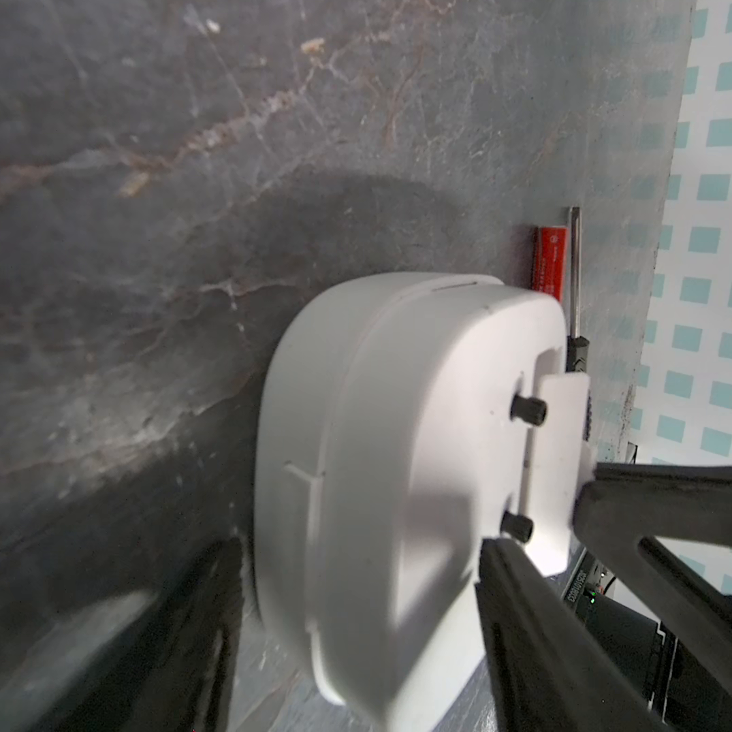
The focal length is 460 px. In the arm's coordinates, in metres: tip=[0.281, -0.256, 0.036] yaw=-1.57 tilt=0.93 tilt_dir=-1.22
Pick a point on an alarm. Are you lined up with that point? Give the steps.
Alarm: pixel (387, 423)
Going straight down, the gripper lands at: (354, 570)
Gap right in the image ≈ -0.003 m
Gap up in the image ≈ 0.035 m
Image right, in the arm's axes = (cos(yaw), sin(yaw)) = (cos(-1.57), sin(-1.57)) = (0.001, -1.000)
Image up, in the arm's axes = (-sin(yaw), cos(yaw)) = (1.000, 0.001)
Move = gap right · image right + gap up · image up = -0.003 · (0.001, -1.000) + 0.035 · (1.000, 0.001) = (0.035, 0.003) m
Goal = tip + move = (0.281, -0.256) + (0.035, 0.003) = (0.316, -0.253) m
Length of the move = √(0.035² + 0.003²) = 0.035 m
Lined up (within 0.02 m)? 0.035 ≥ 0.02, so no
